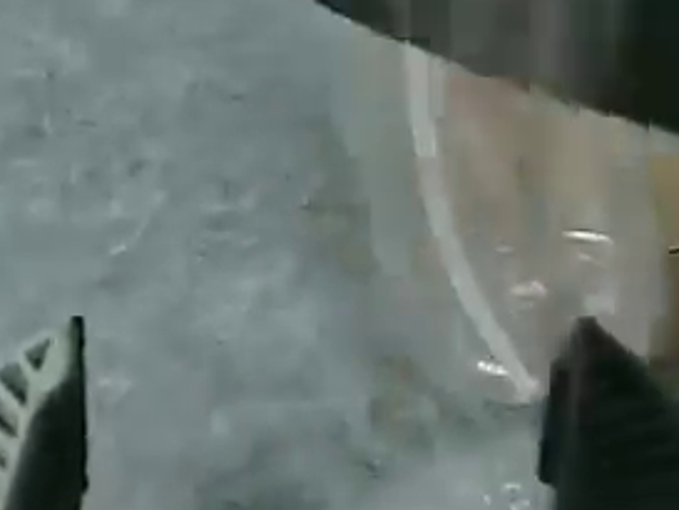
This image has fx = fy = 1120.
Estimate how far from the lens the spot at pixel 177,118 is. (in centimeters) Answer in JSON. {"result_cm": 31.2}
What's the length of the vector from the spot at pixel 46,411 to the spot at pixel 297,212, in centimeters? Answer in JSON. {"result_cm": 19.5}
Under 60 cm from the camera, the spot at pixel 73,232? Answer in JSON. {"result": true}
